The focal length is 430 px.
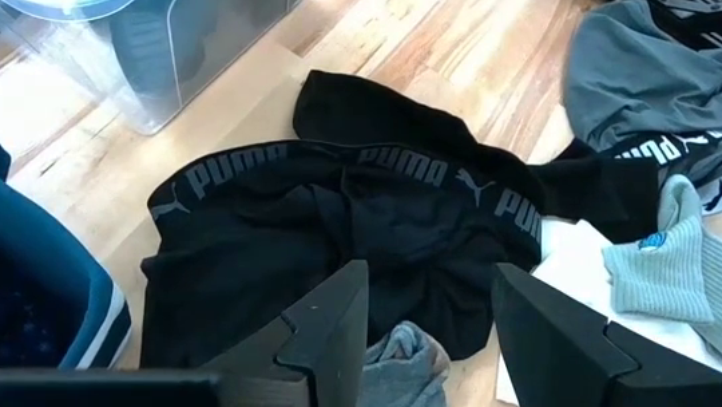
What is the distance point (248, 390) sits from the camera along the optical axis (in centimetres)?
3.9

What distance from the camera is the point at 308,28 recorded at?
1.360ft

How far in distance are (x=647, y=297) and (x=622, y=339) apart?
317 millimetres

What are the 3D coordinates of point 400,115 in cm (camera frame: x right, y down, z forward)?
(3.5, -7.6, 37.5)

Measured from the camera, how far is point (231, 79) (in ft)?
1.242

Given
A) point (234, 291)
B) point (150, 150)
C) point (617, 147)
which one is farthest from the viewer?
point (617, 147)

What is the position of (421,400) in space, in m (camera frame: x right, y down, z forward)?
(0.042, 0.134, 0.288)

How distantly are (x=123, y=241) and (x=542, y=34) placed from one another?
457 millimetres

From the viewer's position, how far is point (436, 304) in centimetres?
30.5

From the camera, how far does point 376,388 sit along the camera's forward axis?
0.283 m

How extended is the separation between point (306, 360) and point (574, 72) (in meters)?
0.474

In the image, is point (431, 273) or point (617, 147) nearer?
point (431, 273)

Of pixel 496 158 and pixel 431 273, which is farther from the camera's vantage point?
pixel 496 158

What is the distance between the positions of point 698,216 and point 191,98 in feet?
1.476

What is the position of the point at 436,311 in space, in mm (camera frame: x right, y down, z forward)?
(54, 77, 305)

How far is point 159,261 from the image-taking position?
11.13 inches

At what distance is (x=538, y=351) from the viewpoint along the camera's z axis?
7.6 centimetres

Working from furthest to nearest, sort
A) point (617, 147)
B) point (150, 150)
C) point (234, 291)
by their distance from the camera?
1. point (617, 147)
2. point (150, 150)
3. point (234, 291)

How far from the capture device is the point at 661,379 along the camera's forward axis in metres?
0.052

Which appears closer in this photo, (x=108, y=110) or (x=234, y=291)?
(x=234, y=291)

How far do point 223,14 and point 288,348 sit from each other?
31.1cm

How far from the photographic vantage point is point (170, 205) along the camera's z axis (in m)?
0.295

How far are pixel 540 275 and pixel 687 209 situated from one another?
0.537 ft
